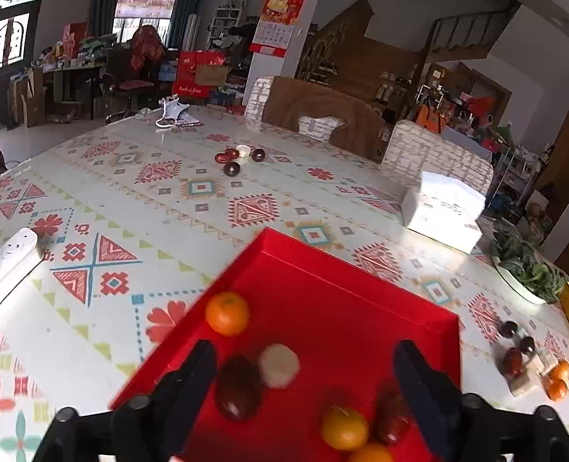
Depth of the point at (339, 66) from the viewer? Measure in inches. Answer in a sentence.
From the lens, the point at (339, 66) is about 135 in away.

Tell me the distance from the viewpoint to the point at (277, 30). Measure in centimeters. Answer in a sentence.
The range from the camera to the point at (277, 30) is 212 cm.

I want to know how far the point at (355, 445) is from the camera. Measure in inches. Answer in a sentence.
In camera coordinates, the point at (355, 445) has a depth of 6 in.

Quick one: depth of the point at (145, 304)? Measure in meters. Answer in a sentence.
Seen from the camera, the point at (145, 304) lies at a depth of 0.23 m.

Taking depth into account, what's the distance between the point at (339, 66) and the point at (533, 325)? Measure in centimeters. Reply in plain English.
Straight-line distance, the point at (339, 66) to the point at (533, 325): 396 cm.

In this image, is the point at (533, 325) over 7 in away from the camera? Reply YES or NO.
YES

